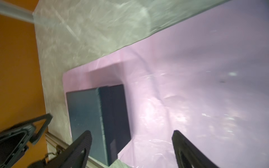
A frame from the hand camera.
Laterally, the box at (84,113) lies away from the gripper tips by 9.4 centimetres to the left.
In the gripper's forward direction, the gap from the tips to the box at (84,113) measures 8.2 centimetres.
